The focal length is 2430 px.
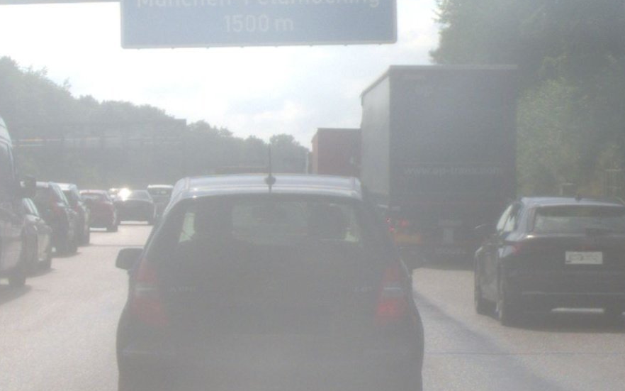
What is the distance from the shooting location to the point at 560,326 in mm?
25988

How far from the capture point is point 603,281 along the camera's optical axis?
84.7 ft

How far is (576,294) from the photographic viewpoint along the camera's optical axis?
25.8 m

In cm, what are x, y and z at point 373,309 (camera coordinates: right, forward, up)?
(34, 1331, -62)

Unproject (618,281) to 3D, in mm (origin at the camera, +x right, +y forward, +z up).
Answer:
(3258, 25835, -909)

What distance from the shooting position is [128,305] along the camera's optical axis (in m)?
13.3

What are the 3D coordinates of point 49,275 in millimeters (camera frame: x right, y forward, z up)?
(-4066, 37433, -1232)

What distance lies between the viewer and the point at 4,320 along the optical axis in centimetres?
2733

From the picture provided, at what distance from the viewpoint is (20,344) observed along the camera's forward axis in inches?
923

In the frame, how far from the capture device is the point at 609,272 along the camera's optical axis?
2579 centimetres

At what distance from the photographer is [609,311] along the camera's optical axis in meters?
26.0

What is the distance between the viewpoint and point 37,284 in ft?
107
